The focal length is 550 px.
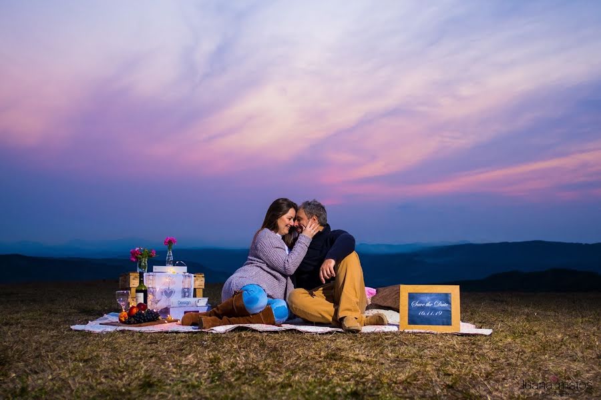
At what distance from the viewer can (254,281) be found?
17.1 feet

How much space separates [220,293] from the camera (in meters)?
9.92

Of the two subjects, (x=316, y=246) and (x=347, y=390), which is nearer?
(x=347, y=390)

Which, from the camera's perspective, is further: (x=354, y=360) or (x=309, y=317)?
(x=309, y=317)

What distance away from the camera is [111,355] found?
3623 millimetres

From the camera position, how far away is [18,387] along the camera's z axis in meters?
2.91

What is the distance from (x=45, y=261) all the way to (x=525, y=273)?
19.7 metres

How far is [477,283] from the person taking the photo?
15.9 m

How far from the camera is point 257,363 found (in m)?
3.35

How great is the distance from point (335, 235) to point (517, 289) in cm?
915

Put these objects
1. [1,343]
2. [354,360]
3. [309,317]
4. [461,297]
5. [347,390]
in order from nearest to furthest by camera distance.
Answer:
1. [347,390]
2. [354,360]
3. [1,343]
4. [309,317]
5. [461,297]

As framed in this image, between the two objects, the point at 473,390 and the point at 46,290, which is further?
the point at 46,290

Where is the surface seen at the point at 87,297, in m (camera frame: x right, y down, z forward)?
(-3.31, 1.51, 8.60)

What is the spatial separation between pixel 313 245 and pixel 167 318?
1.68 meters

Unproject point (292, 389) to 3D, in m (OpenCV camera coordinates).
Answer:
(-0.04, 0.97, 2.83)

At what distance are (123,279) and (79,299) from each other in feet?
7.58

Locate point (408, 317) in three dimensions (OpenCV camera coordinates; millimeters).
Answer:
(915, 1000, 4688)

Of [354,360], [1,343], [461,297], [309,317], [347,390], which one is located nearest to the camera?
[347,390]

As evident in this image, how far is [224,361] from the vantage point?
3391 millimetres

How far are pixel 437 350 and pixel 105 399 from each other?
2.22 m

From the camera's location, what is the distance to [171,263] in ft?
20.3

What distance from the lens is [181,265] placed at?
20.3ft

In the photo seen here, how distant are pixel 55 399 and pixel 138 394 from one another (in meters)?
0.39
